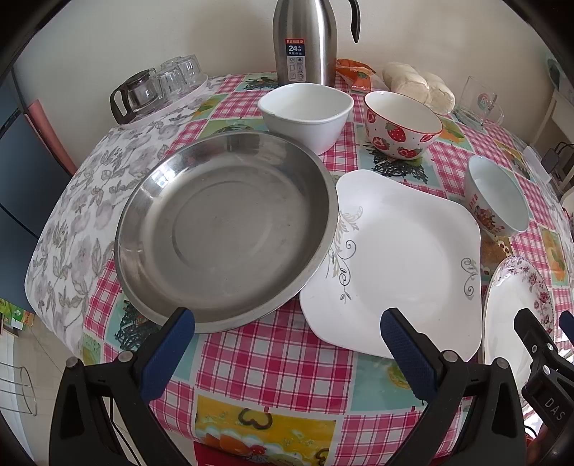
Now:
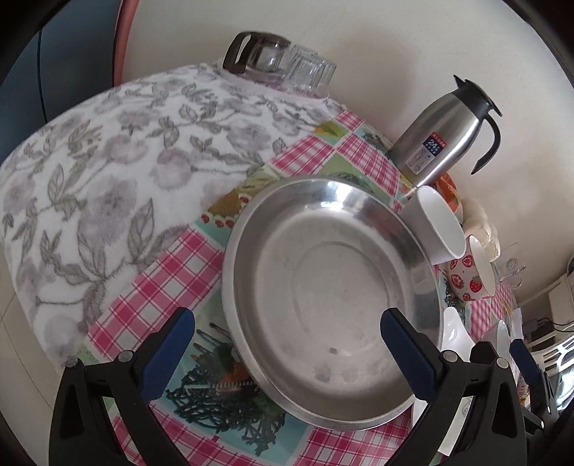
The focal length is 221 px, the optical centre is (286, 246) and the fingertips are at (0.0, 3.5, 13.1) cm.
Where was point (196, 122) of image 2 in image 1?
[110, 177]
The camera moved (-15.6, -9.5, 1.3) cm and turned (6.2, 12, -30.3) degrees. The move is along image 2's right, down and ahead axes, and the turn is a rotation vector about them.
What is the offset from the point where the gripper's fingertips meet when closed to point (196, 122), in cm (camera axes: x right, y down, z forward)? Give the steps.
Match in image 1: (110, 177)
Lens distortion: too large to triangulate
Estimated depth ≈ 23.8 cm
Right of the camera ≈ -11.8 cm
Down from the camera ≈ -16.3 cm
Offset = (right, down, depth) - fingertips = (-11.8, -16.3, 23.8) - (0.0, 3.5, 13.1) = (-11.8, -19.8, 10.7) cm
Between the fingers? no
